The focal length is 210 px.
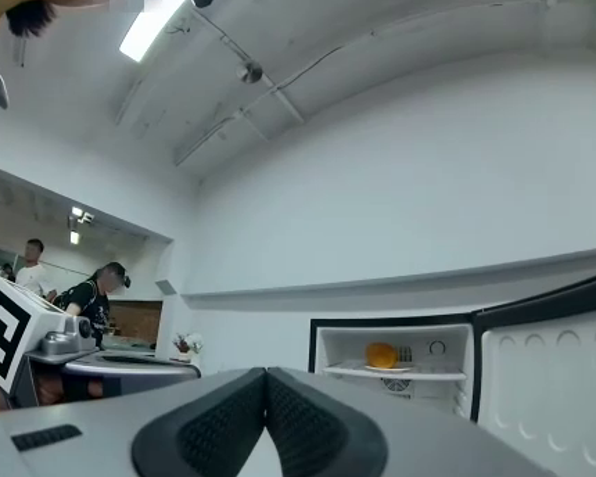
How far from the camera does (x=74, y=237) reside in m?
4.041

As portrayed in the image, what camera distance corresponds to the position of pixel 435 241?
40.14 inches

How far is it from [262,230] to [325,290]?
732 millimetres

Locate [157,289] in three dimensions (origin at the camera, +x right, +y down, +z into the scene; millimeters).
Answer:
(-2388, 824, 2992)

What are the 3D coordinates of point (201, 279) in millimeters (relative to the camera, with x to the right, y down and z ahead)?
(-1020, 424, 2037)

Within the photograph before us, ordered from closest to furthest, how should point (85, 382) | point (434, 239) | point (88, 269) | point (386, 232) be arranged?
point (85, 382), point (434, 239), point (386, 232), point (88, 269)

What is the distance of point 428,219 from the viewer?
1.077m

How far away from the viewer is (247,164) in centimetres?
231.2

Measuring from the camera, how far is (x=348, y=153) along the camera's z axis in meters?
1.555

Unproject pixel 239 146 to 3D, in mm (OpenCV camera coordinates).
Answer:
(-680, -1134, 2406)

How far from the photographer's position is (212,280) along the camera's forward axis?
191.2 centimetres

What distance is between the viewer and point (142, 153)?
2.189 m

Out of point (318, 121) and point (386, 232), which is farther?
point (318, 121)

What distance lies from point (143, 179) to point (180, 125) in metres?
0.835

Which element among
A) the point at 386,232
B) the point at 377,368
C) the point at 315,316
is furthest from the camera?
the point at 315,316

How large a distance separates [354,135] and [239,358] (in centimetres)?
204.2

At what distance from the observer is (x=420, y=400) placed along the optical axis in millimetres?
485

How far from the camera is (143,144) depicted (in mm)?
2226

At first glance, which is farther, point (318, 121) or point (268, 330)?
point (318, 121)

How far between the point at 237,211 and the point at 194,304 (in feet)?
3.947

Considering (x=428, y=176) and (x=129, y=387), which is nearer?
(x=129, y=387)

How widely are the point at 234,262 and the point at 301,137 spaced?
4.343ft

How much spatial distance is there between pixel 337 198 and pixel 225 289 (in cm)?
121.4
